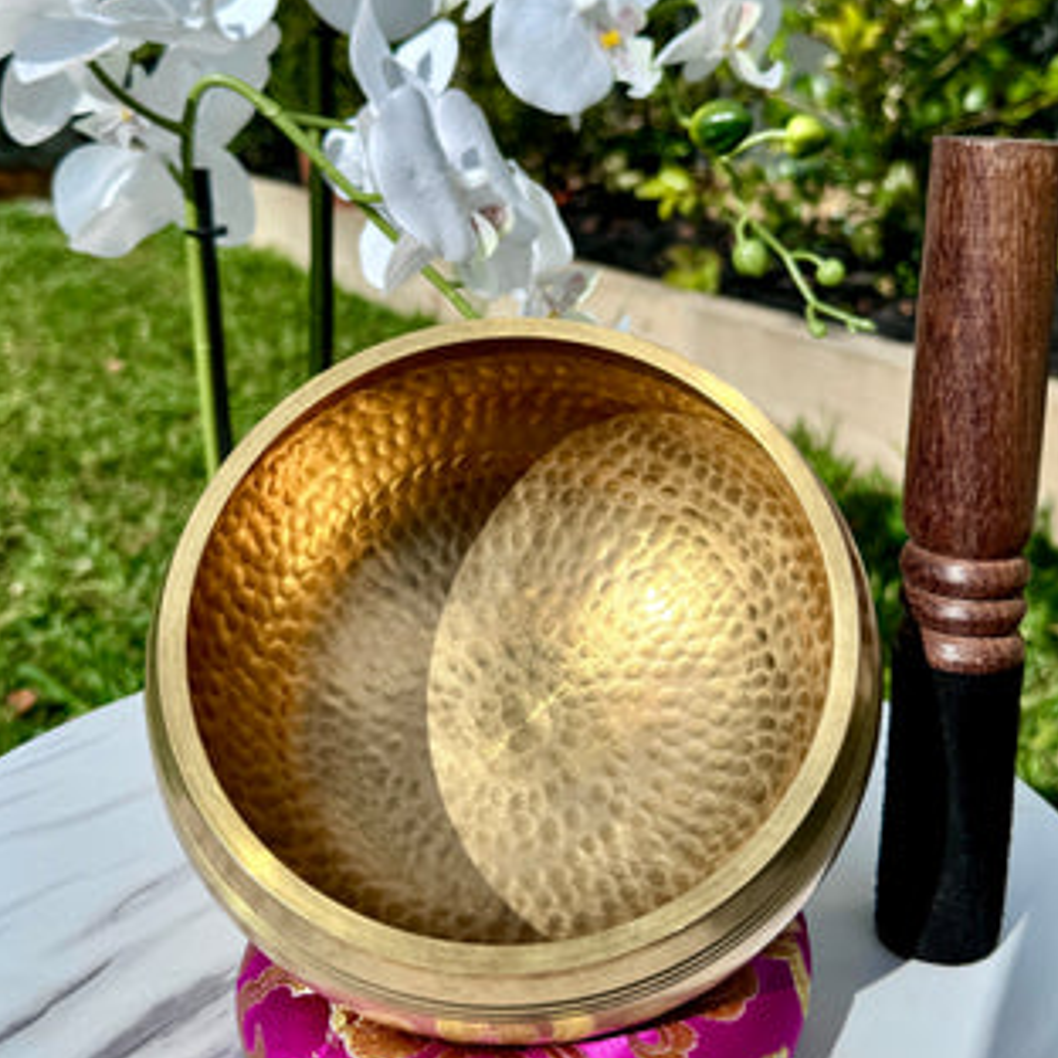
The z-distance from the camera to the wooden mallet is 396 millimetres.
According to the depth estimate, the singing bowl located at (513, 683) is 405 millimetres from the camera.
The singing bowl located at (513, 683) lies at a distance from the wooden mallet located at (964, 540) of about 103 millimetres.
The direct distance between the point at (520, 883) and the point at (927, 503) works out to 118 millimetres.
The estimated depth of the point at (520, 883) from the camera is 382 millimetres.
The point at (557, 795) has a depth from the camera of 392 millimetres.
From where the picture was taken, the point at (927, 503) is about 400 millimetres away.
